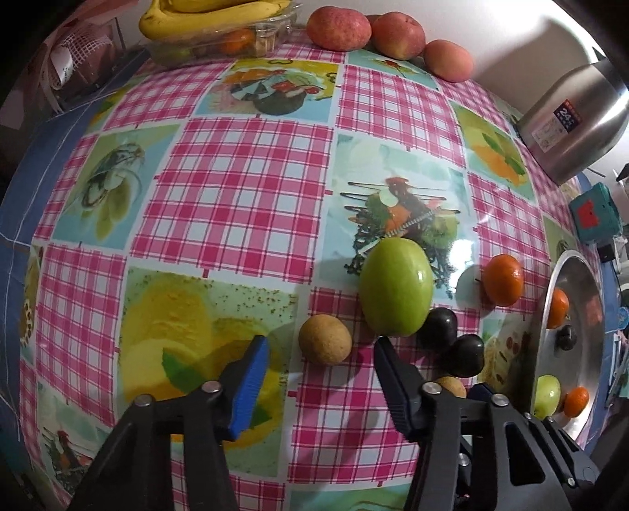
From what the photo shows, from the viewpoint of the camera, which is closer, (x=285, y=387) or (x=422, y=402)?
(x=422, y=402)

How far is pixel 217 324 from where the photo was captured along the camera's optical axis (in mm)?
124

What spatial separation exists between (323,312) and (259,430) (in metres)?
0.078

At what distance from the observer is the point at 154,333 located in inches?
4.59

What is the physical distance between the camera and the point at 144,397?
2.37 inches

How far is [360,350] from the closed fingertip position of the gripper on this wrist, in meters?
0.024

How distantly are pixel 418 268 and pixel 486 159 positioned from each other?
0.604ft

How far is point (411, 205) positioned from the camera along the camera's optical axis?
0.507 ft

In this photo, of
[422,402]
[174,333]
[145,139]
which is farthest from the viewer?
[145,139]

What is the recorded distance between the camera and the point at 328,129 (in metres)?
0.159

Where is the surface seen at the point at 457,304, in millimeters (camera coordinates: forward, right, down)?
(144, 94, 19)

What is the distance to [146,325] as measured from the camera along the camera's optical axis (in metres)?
0.117

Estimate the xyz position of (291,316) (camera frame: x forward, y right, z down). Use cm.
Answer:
(13.0, -1.5, 2.2)

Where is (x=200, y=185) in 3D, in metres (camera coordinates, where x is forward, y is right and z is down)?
(0.139, -0.079, -0.061)

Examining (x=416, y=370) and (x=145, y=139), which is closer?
(x=416, y=370)

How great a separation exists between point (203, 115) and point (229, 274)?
0.141 meters

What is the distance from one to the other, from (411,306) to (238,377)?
80 millimetres

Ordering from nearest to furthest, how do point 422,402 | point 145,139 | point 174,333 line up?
1. point 422,402
2. point 174,333
3. point 145,139

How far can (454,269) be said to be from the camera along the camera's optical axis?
0.149 metres

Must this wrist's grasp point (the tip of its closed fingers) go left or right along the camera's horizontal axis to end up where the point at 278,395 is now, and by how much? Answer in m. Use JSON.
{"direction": "left", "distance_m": 0.022}

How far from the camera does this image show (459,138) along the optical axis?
7.07 inches

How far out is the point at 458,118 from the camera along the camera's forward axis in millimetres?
189

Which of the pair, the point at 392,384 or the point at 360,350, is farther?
the point at 360,350

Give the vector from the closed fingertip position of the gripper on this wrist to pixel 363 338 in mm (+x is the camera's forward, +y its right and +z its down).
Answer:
(2, 26, 0)

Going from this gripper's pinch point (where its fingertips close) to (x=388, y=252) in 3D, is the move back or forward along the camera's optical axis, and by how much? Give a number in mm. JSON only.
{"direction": "back", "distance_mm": 21}

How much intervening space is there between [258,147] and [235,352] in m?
0.135

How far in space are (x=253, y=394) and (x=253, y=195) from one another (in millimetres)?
114
